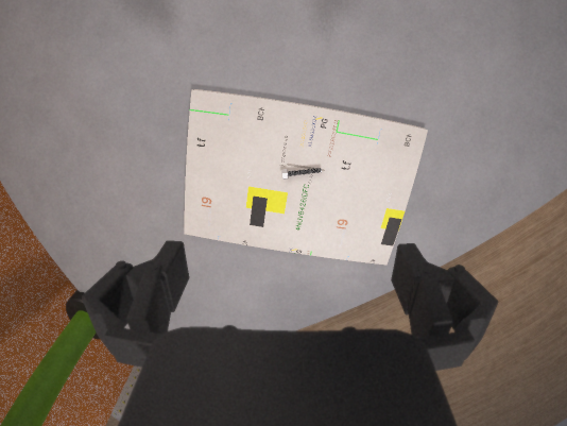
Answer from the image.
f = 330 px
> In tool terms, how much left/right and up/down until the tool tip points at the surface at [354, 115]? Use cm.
6.1 right / 4.3 up
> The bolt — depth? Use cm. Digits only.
32.5
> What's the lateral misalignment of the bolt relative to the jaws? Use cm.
0.7 right
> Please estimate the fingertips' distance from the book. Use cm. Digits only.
19.7
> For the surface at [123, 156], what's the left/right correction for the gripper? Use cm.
19.3 left
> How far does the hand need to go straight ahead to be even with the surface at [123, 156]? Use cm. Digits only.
20.4
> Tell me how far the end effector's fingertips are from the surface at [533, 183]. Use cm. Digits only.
36.0
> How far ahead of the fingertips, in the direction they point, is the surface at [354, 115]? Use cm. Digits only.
18.6
